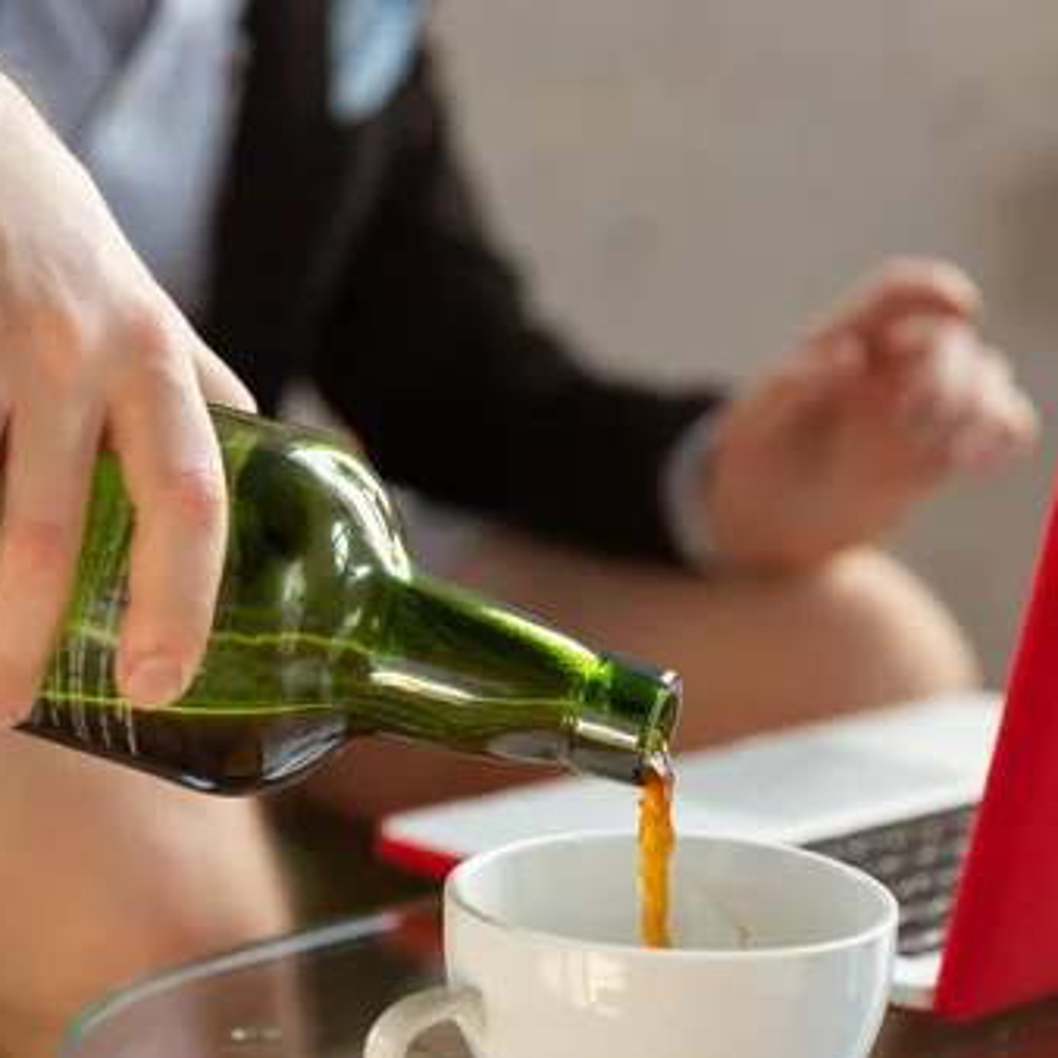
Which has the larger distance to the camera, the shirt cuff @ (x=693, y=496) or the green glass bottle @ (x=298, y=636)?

The shirt cuff is further away.

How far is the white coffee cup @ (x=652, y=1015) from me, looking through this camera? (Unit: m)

The depth is 0.783 m.

